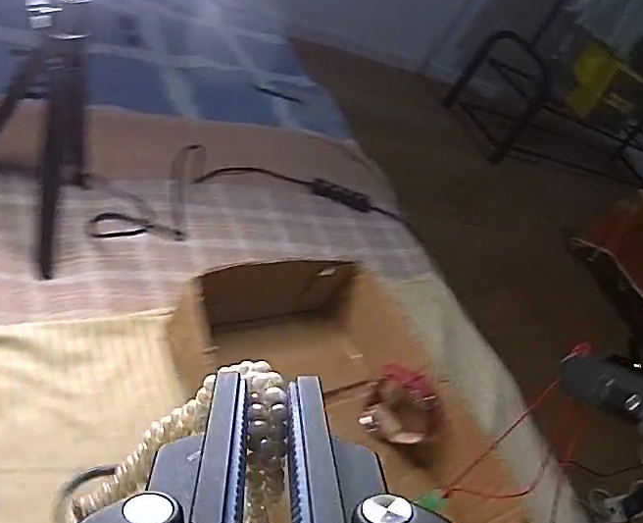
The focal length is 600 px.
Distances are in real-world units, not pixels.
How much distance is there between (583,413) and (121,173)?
113.2cm

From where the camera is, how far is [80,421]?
1.146ft

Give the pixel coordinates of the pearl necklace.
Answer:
(262, 453)

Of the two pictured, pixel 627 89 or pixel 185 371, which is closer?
pixel 185 371

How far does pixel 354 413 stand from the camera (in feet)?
1.524

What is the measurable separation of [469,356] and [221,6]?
0.761 meters

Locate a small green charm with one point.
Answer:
(430, 502)

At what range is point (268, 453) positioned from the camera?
11.9cm

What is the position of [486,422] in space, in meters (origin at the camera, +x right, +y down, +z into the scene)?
(0.154, 0.148, 0.531)

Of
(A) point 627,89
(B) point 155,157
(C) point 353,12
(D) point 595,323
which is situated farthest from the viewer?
(A) point 627,89

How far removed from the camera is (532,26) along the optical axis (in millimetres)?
2340

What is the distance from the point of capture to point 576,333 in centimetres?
149.2

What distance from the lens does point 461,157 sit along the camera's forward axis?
190.2cm

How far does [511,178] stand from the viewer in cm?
198.9

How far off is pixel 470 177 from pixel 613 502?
43.02 inches

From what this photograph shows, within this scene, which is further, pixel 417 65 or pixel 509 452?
pixel 417 65

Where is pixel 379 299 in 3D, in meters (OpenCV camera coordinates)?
(0.048, 0.031, 0.491)

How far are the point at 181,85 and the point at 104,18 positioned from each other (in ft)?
0.597

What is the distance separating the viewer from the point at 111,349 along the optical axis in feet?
1.304
